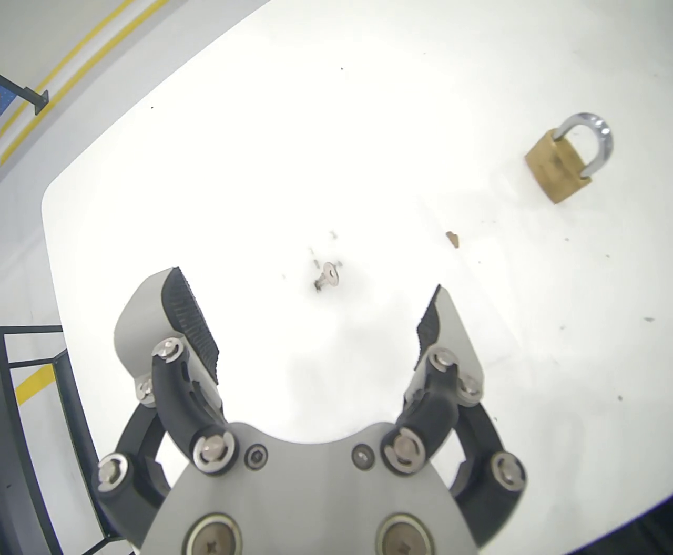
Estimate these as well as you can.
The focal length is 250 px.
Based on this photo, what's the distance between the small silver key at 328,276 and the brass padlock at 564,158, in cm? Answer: 18.6 centimeters
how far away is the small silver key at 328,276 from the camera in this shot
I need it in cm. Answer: 21.7 centimeters
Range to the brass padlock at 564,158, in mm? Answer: 157 millimeters
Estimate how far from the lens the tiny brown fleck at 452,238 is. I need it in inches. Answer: 7.8 inches
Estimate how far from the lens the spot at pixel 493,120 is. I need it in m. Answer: 0.201 meters
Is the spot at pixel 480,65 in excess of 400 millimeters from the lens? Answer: no
